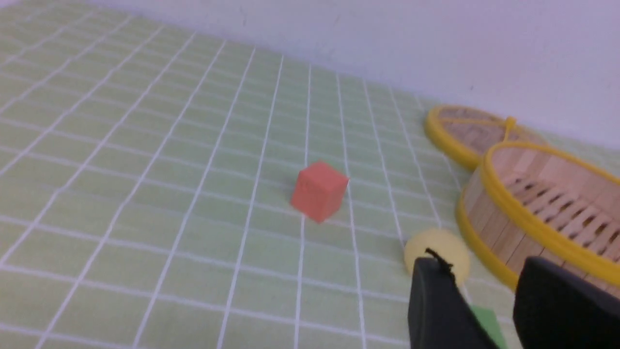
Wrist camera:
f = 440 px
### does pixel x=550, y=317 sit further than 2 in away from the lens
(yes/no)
yes

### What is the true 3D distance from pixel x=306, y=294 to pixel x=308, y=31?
20.9 in

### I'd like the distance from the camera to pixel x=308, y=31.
29.1 in

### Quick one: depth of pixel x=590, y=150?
31.9 in

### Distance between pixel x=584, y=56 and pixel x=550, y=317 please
32.2 in

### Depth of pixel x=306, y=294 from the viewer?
12.8 in

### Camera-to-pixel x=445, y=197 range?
20.1 in

